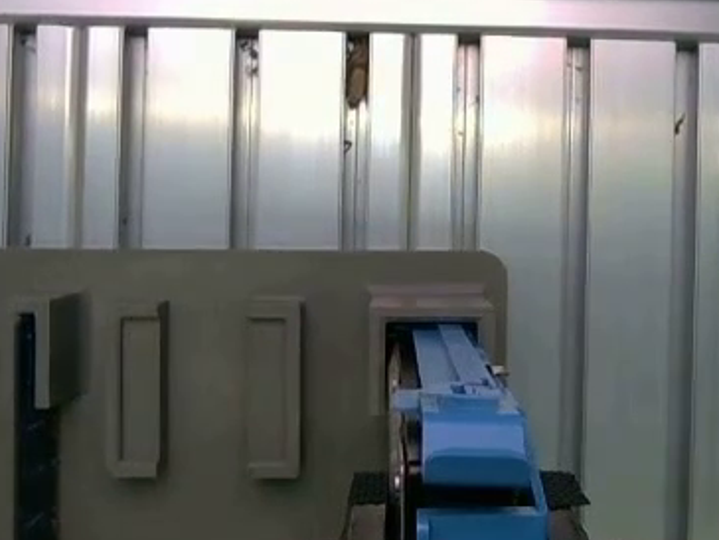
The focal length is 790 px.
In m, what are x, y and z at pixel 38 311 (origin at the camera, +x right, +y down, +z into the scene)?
(-0.102, 0.013, 0.258)

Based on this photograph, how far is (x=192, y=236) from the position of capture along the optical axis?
28.4cm

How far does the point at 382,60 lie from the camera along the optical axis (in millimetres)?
278

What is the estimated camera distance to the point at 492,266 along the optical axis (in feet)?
0.901

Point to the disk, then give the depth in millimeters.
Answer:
(455, 408), 140 millimeters

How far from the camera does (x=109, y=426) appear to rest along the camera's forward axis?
0.274m

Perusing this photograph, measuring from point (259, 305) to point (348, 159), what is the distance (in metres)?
0.062

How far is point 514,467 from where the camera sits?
0.423 ft

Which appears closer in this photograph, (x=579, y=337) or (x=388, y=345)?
(x=388, y=345)

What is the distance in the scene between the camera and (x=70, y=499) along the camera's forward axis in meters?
0.285

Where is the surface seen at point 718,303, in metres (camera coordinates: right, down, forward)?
(0.131, 0.012, 0.280)

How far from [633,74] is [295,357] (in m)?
0.156

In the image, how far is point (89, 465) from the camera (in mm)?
283

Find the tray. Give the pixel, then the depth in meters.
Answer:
[182, 311], 0.276 meters

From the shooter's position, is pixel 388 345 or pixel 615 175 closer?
pixel 388 345

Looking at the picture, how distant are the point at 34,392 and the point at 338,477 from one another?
104mm

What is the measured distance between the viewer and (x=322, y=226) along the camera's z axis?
0.282 metres

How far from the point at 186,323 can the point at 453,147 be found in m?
0.112
